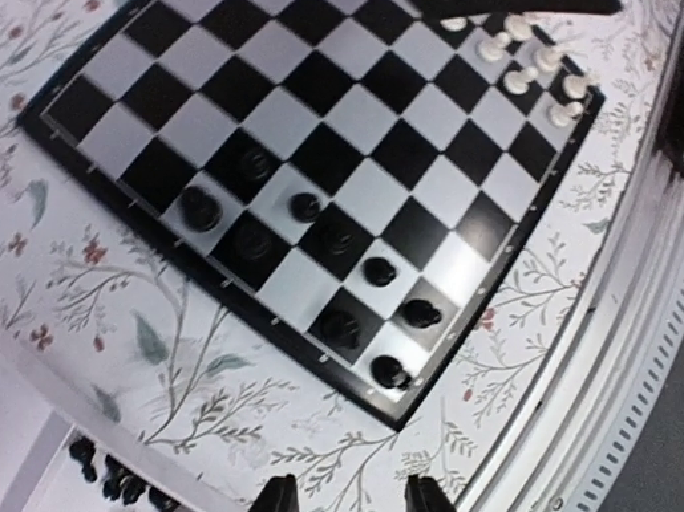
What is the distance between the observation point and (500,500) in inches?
10.41

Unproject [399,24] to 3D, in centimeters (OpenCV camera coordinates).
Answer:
(3.4, -14.2, 25.2)

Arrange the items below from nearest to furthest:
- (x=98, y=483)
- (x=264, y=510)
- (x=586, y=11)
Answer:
1. (x=264, y=510)
2. (x=586, y=11)
3. (x=98, y=483)

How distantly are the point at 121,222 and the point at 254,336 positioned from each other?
93mm

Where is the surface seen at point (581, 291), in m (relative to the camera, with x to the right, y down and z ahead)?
(0.168, 0.024, 0.288)

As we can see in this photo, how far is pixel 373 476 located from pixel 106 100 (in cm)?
26.3

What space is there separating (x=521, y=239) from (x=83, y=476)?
0.30m

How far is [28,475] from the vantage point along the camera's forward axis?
0.20 meters

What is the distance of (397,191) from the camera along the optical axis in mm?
245

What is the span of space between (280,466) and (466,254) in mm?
161

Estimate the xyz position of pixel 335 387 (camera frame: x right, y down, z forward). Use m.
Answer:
(-0.004, 0.069, 0.231)

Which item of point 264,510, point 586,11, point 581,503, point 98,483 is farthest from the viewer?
point 581,503

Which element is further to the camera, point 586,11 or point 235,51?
point 235,51

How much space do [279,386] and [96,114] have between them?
180 millimetres

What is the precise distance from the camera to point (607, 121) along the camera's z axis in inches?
12.04

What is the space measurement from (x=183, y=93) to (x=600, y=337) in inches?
12.46

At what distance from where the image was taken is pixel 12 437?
201mm

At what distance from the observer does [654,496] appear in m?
0.29

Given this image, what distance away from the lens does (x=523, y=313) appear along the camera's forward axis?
0.28 metres

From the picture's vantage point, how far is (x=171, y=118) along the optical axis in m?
0.22

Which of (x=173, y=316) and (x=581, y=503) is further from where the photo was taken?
(x=581, y=503)

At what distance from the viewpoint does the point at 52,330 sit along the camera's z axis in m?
0.21

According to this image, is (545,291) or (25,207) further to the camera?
(545,291)
